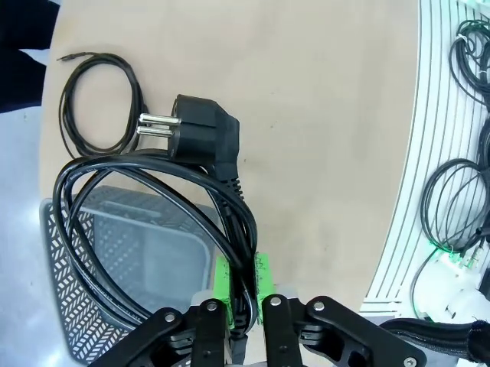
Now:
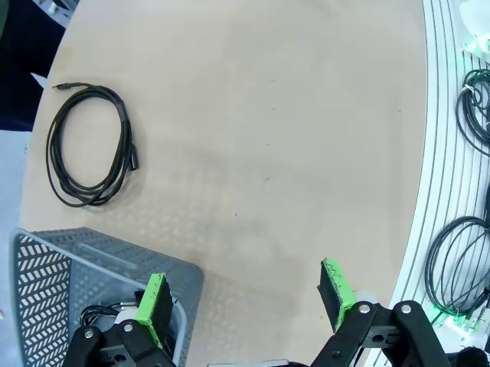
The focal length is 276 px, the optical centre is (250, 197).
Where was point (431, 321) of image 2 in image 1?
[427, 256]
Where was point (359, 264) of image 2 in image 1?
[357, 201]
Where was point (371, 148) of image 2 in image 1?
[366, 96]
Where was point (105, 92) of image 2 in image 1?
[111, 58]
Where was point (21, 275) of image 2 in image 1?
[53, 241]
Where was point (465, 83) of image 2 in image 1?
[459, 33]
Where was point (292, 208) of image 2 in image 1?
[296, 151]
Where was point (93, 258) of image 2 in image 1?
[120, 212]
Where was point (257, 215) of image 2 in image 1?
[264, 160]
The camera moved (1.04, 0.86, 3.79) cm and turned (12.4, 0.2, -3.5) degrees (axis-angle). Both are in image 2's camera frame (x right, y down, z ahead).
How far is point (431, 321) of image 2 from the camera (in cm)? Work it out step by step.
Match in image 1: (427, 256)
Lens distortion: too large to triangulate
Depth by eye: about 48.2 cm
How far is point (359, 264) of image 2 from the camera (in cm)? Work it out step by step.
Match in image 1: (357, 201)
Lens distortion: too large to triangulate
Depth by eye: about 33.8 cm
